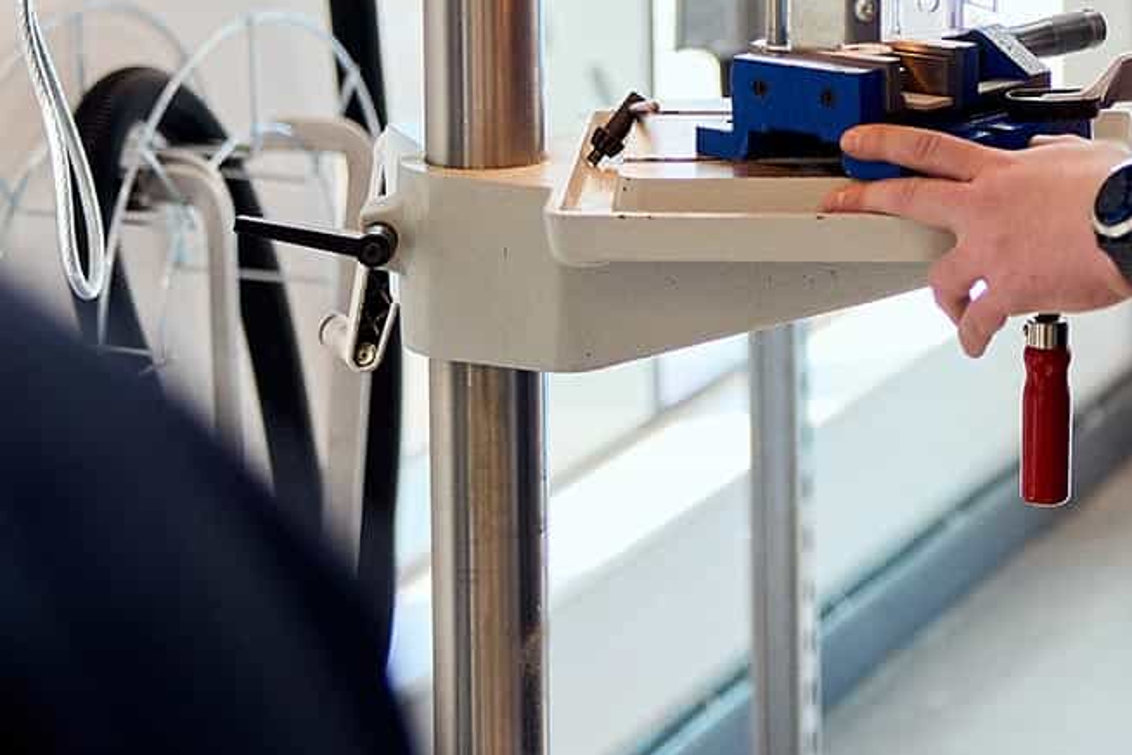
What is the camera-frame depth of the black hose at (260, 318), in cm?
319.8
